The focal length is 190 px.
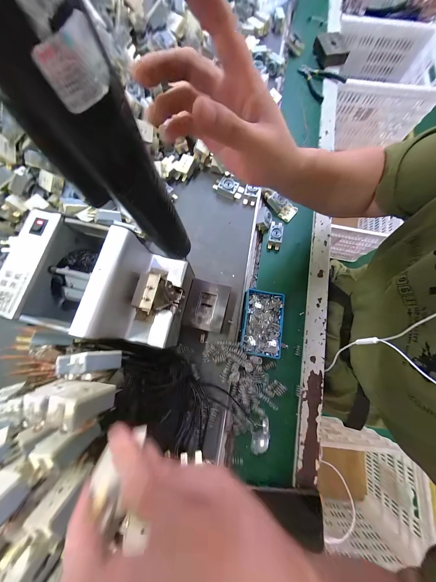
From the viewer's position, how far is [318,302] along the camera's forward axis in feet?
1.232

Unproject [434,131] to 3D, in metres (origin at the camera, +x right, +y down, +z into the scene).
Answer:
(0.268, -0.197, 0.240)

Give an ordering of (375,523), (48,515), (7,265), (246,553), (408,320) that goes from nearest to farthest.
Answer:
(246,553) < (48,515) < (7,265) < (408,320) < (375,523)

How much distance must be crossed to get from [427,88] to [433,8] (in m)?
0.463

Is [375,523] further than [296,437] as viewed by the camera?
Yes

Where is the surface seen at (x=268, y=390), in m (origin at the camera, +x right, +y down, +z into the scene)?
(0.087, 0.172, 0.335)

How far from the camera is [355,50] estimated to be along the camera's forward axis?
87.9cm

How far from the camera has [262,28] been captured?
48.4cm

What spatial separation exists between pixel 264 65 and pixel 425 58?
98.5 centimetres

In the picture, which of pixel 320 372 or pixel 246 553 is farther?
pixel 320 372

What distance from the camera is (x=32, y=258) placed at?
0.686ft

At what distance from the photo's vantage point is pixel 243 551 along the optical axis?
0.112 metres

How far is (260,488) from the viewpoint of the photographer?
299 millimetres

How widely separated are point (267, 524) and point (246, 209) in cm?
41.2

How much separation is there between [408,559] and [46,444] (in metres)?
1.165

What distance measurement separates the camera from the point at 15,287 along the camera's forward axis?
0.203 meters

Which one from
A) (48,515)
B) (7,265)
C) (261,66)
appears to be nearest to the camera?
(48,515)

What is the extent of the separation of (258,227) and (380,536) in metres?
1.157

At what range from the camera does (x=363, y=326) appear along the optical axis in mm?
305

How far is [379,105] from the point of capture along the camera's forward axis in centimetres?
78.2

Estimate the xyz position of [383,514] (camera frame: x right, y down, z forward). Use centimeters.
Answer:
(64.9, 87.5, 76.0)

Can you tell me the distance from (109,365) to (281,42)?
0.845 m

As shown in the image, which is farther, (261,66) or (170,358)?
(261,66)
